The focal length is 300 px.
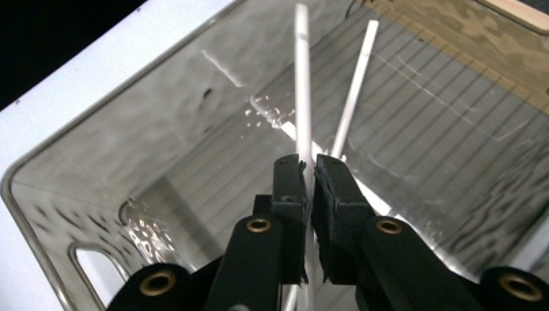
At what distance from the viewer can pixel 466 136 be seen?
17.9 cm

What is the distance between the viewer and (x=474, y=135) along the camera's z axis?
0.179 m

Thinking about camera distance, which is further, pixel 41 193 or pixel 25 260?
pixel 25 260

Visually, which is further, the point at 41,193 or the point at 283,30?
the point at 283,30

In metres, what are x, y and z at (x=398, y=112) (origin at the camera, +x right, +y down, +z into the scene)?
(0.081, -0.028, 0.191)

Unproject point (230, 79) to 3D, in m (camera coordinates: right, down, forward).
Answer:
(-0.027, -0.047, 0.184)

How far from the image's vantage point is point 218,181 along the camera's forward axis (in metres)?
0.193

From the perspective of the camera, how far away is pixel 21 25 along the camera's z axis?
25.0 cm

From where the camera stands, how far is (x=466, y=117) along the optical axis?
18.3 cm

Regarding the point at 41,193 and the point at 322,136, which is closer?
the point at 41,193

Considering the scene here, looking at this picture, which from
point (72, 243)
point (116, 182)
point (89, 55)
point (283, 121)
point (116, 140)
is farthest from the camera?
point (89, 55)

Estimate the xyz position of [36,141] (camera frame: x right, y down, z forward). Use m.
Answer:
(-0.183, -0.010, 0.227)

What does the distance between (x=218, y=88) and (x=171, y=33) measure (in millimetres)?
104

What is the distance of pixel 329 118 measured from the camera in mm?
196

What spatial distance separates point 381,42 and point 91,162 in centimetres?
20.0

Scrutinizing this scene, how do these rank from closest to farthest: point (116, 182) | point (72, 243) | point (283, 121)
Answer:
1. point (72, 243)
2. point (116, 182)
3. point (283, 121)

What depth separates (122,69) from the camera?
241 millimetres

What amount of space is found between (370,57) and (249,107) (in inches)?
3.65

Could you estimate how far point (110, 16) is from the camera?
26.9cm

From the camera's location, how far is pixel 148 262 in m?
0.181

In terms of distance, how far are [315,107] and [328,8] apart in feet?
0.229

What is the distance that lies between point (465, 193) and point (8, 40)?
36.2 centimetres
